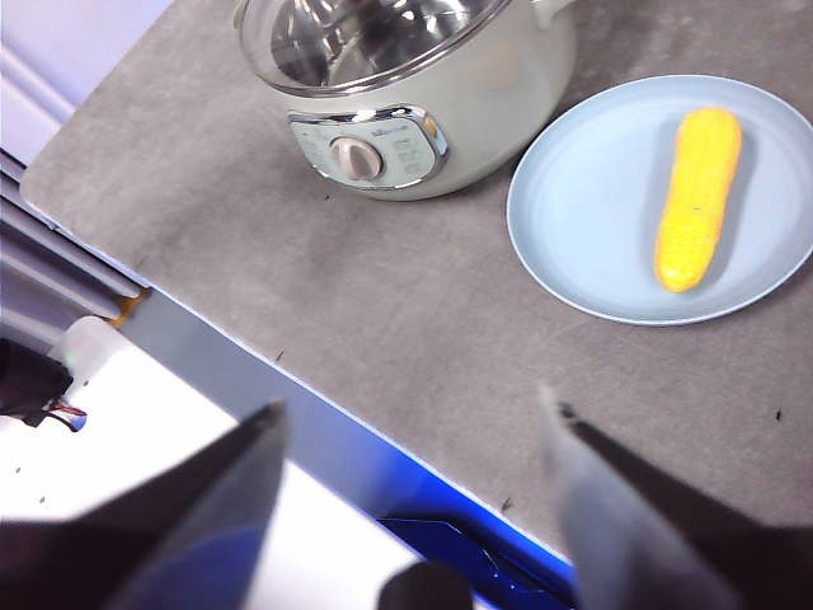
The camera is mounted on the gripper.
### Suppose a hand passes sideways just in front of the lens, blocking the yellow corn later than the lid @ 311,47. From which side, left or right, did it enter?
Left.

### Measuring how far the yellow corn is from the lid, with the tape's end hooked on the lid, which way does the tape run across the photo: right or left?
Right.

### Where would you grab the plate @ 588,191, its right or left side, to pull it in toward the middle of the image?
Left.

